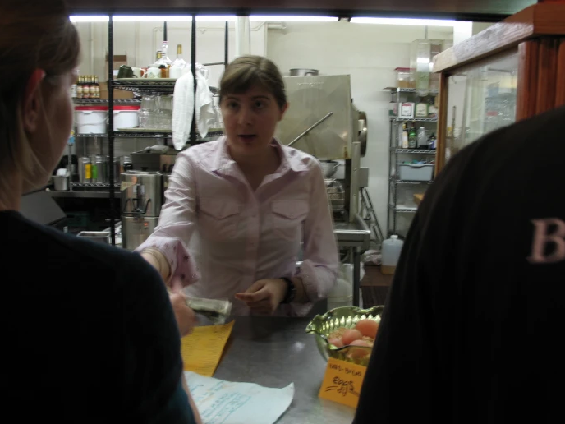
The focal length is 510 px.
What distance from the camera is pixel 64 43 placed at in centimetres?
63

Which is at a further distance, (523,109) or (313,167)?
(313,167)

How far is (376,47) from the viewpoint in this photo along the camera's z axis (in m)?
7.28

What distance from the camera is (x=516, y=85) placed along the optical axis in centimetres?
119

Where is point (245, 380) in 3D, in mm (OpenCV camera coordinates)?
(-91, 409, 1257)

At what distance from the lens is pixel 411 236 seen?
21.1 inches

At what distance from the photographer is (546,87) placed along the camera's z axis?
1.10m

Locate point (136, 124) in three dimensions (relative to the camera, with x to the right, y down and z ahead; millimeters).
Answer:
(-1719, -1032, 6067)

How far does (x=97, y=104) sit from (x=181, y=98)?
271 cm

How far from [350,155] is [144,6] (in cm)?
172

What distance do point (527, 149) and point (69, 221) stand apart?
6.11 meters

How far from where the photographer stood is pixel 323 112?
3.10 meters

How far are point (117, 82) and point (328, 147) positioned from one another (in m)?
2.18

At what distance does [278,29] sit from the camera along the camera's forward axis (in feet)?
23.5

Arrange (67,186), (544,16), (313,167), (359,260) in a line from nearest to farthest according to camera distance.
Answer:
1. (544,16)
2. (313,167)
3. (359,260)
4. (67,186)

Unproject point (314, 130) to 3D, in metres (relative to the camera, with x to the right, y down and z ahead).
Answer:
(0.19, -0.50, 3.11)

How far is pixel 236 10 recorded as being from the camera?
1.66 m

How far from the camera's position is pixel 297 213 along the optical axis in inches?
74.2

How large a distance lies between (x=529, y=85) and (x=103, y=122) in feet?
19.0

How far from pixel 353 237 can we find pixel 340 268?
0.31m

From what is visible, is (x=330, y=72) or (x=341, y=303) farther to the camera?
(x=330, y=72)

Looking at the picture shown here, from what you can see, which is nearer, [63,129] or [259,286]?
[63,129]

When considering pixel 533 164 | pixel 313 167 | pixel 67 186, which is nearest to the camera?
pixel 533 164
